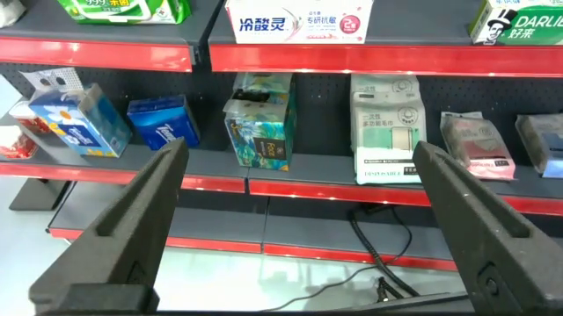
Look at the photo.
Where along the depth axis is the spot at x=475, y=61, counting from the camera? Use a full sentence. The spot at x=475, y=61 has a depth from the camera of 0.404 meters.
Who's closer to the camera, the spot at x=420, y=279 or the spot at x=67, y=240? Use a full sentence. Measured from the camera, the closer of the spot at x=420, y=279 and the spot at x=67, y=240 is the spot at x=420, y=279.
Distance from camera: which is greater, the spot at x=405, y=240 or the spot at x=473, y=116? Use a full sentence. Of the pair the spot at x=405, y=240 and the spot at x=473, y=116, the one farther out is the spot at x=405, y=240.
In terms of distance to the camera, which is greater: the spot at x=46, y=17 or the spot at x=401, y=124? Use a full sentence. Of the spot at x=46, y=17 and the spot at x=401, y=124, the one sitting further away is the spot at x=401, y=124.
